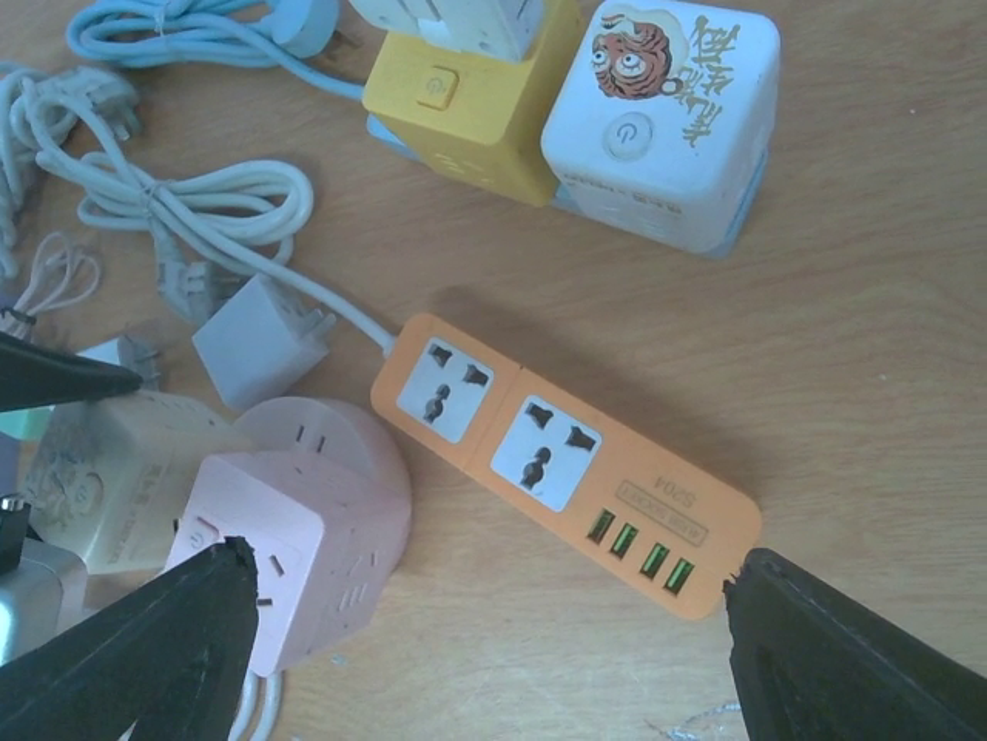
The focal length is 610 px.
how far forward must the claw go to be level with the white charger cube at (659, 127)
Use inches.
4 inches ahead.

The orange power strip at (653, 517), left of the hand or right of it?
For the orange power strip at (653, 517), it's right.

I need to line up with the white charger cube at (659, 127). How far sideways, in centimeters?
It's 5 centimeters to the right.

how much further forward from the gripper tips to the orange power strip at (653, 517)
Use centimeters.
10 centimeters more.

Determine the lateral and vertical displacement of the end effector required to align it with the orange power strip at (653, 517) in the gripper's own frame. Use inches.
It's 2 inches to the right and 3 inches down.

